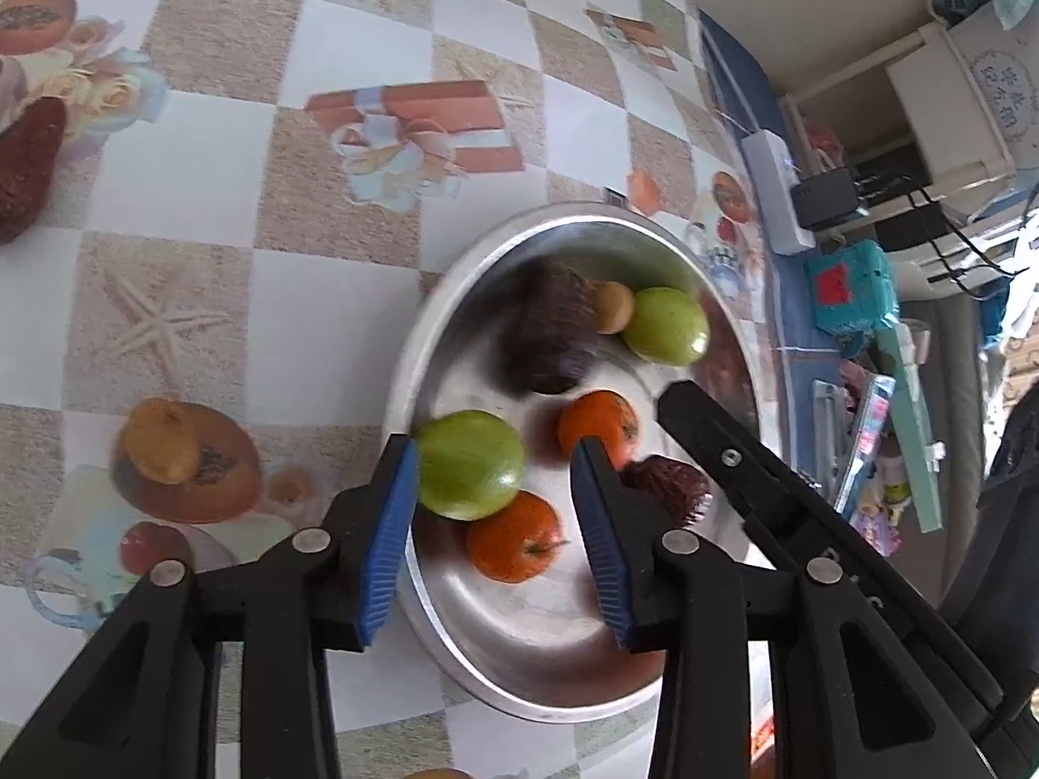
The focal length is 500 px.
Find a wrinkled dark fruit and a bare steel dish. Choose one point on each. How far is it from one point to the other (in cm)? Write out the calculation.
Wrinkled dark fruit: at (550, 333), depth ~ 19.0 cm
Bare steel dish: at (532, 649), depth ~ 17.9 cm
Offset in the image plane ~ 13.8 cm
Depth offset = 19.0 - 17.9 = 1.1 cm
Distance = sqrt(offset in the image plane**2 + depth offset**2) = sqrt(13.8**2 + 1.1**2) = 13.8 cm
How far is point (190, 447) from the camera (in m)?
0.121
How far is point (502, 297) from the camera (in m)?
0.205
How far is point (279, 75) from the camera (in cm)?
17.2
